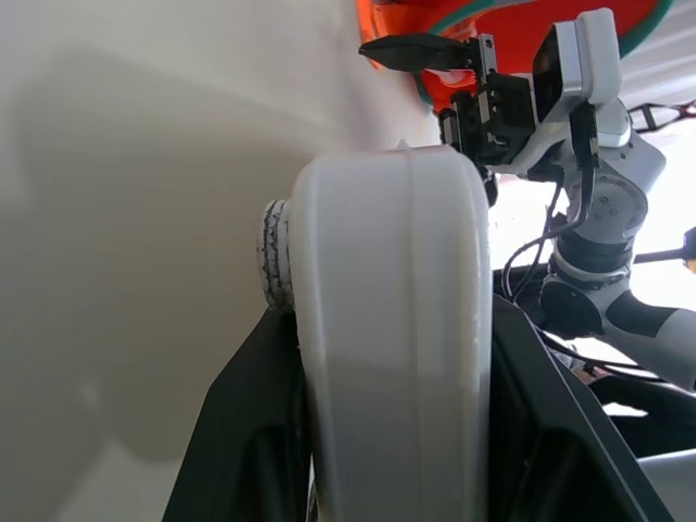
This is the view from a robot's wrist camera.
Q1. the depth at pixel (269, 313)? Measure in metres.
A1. approx. 0.077 metres

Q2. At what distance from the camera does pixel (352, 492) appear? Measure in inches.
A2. approx. 2.6 inches

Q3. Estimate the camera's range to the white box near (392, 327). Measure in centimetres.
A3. approx. 6.1 centimetres

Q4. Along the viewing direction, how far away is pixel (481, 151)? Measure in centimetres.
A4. approx. 28.9 centimetres

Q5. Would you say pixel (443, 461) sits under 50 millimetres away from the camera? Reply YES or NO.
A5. NO

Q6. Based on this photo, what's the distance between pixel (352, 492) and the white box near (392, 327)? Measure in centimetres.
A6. approx. 2.8 centimetres

